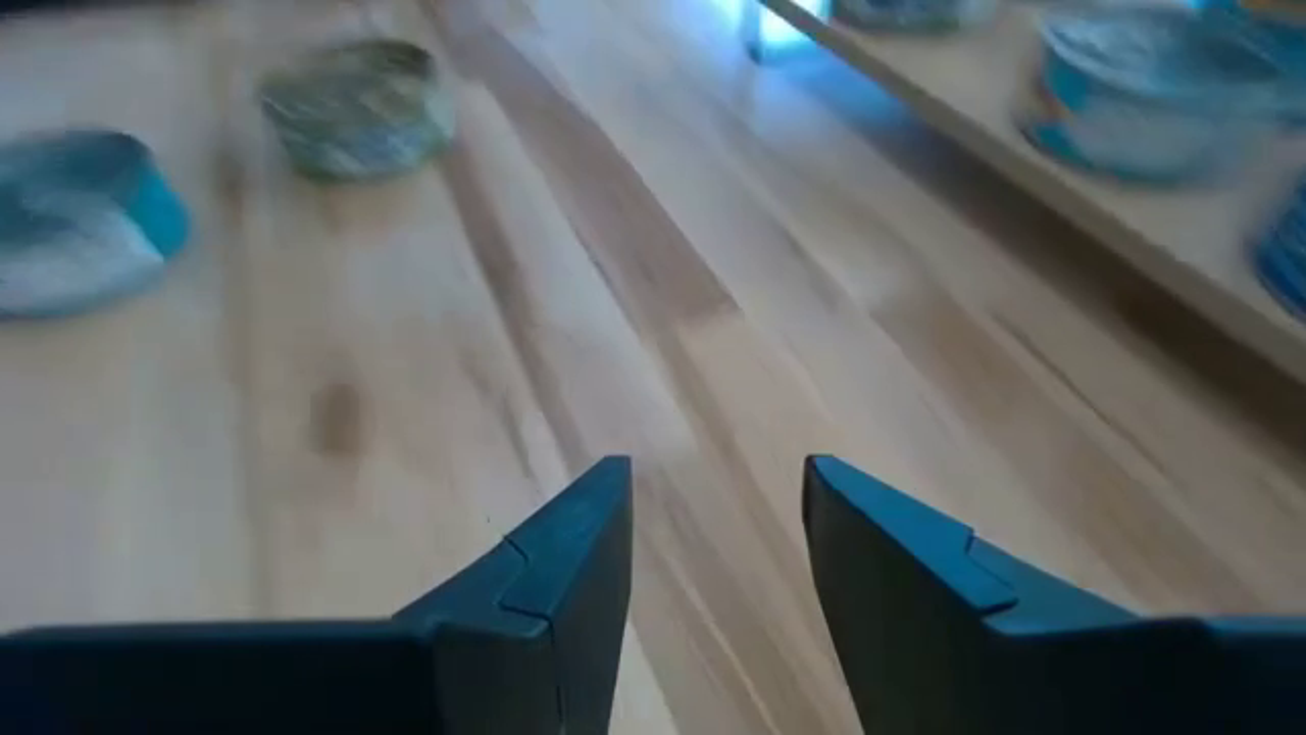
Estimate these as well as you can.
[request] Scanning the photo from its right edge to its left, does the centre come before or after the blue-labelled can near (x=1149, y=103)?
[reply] after
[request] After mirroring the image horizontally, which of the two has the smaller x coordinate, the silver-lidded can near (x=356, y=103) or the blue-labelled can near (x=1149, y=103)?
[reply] the blue-labelled can
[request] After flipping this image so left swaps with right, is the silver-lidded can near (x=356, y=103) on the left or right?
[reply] right
